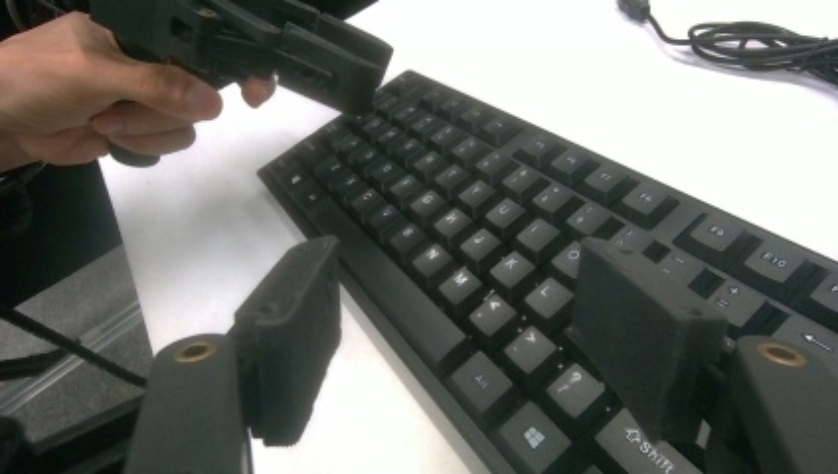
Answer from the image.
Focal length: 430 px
What's the minimum gripper opening that fits around the space bar located at (435,336) in meters? Roughly is fine.
Answer: Side to side, the width of the space bar located at (435,336) is about 0.02m.
What's the depth of the keyboard located at (461,200) in this frame in meters? Roughly is fine.
Answer: Along the camera's viewing axis, the keyboard located at (461,200) is 0.20m out.
How far is the space bar located at (435,336) from the keyboard located at (461,200) in meters? Roughly is fine.
Answer: The segment joining the space bar located at (435,336) and the keyboard located at (461,200) has a length of 0.07m.
How far into the scene is the space bar located at (435,336), counting from the camera in meters? Roughly is fine.
Answer: Measured from the camera, the space bar located at (435,336) is 0.16m away.
